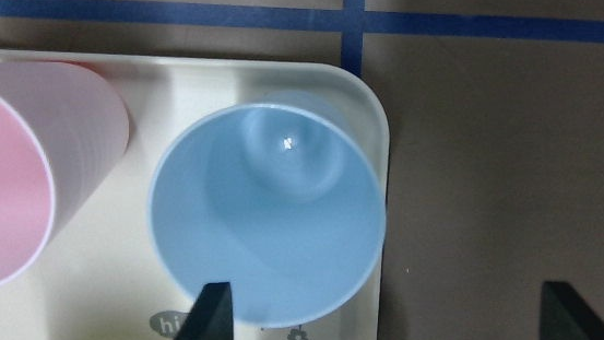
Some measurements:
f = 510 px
Operator: How far forward must the end effector still travel before its fingertips draw even with the light blue cup at column 268, row 198? Roughly is fine. Answer in a sentence.
Robot: The fingertips would draw even with the light blue cup at column 268, row 198 after a forward move of 7 centimeters.
Operator: What's the sideways correction so the jaws line up with the light blue cup at column 268, row 198? Roughly is fine. Answer in a sentence.
Robot: In the left-right direction, the light blue cup at column 268, row 198 is displaced from the claw by 5 centimeters left.
